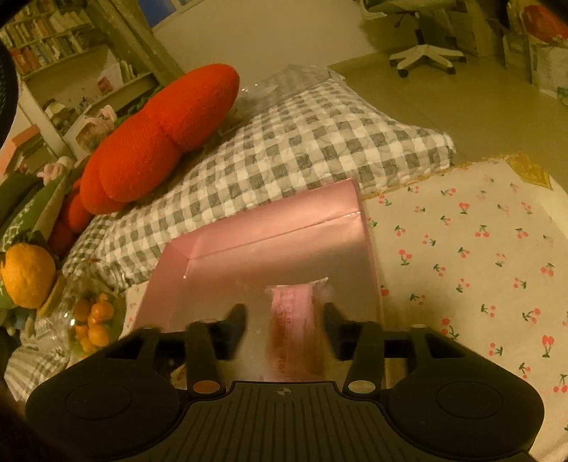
1. Estimate the distance from the camera to the pink snack packet near (x=294, y=326).
Roughly 7.3 inches from the viewpoint.
2. Looking at this photo, what's the depth of pixel (x=295, y=215)?
It's 11.3 inches away.
3. closer one? pixel (x=183, y=110) / pixel (x=460, y=350)
Pixel (x=460, y=350) is nearer the lens.
4. Relative to the camera, is pixel (x=228, y=230) nearer than pixel (x=470, y=115)?
yep
5. So how far away from us is pixel (x=316, y=244) in this picture?
It's about 10.8 inches away.
6. How far from the camera would you say pixel (x=289, y=131) is?
It's roughly 12.6 inches from the lens.
